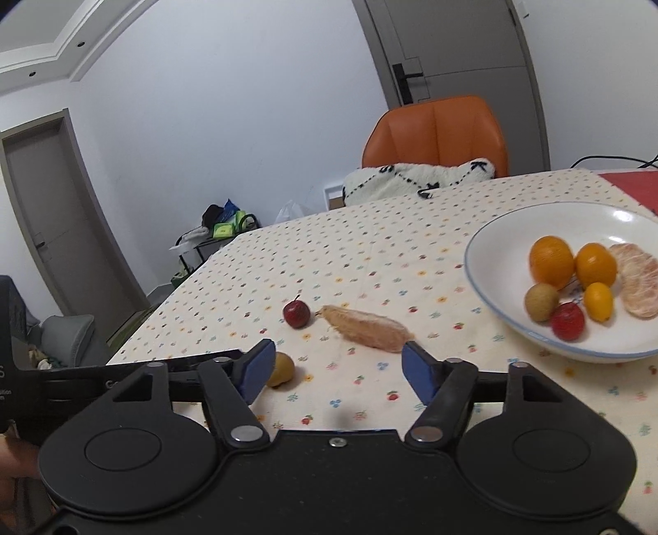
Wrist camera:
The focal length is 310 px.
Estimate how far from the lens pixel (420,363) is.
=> 10.3 centimeters.
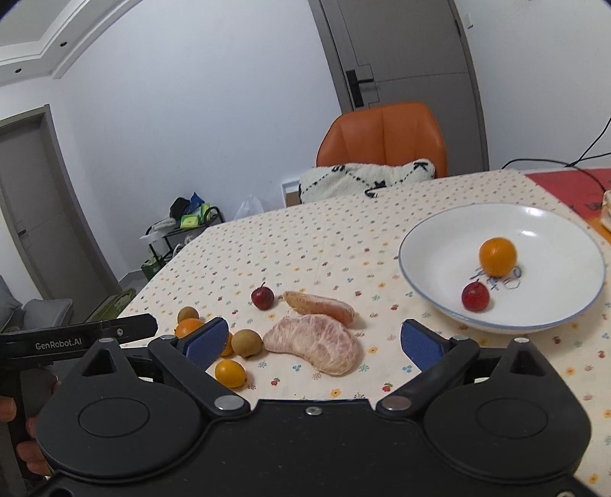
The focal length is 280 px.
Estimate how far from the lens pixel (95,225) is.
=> 217.0 centimeters.
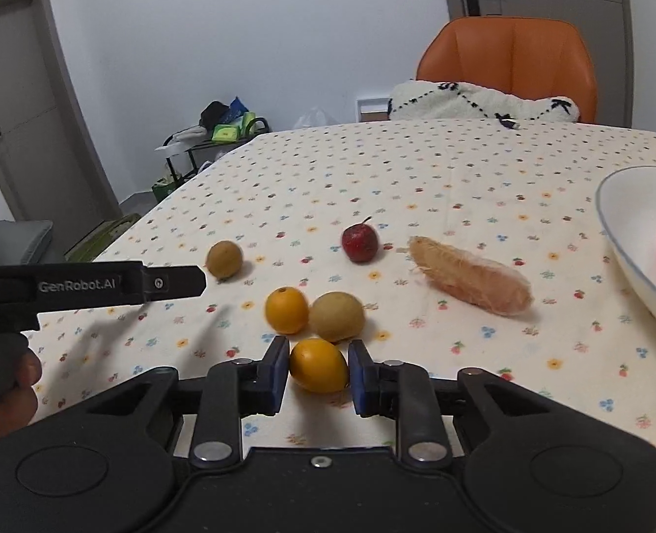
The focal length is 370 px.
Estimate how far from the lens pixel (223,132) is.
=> 175.4 centimeters.
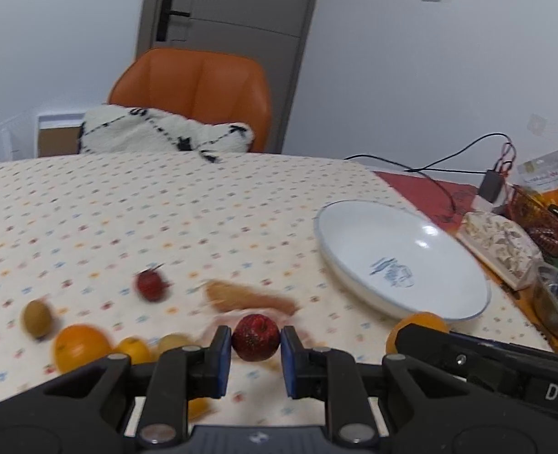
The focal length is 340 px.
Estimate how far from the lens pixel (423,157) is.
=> 111.5 centimeters.
